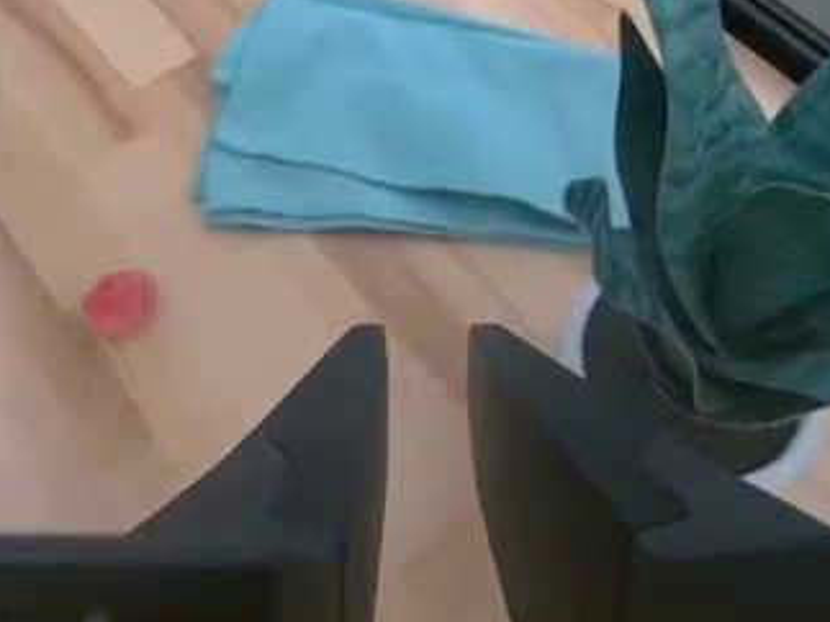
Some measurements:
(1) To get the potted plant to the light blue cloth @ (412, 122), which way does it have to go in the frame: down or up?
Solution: Up
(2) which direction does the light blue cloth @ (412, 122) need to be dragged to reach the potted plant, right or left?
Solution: Right
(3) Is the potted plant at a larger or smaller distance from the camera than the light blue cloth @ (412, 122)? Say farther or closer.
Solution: Closer
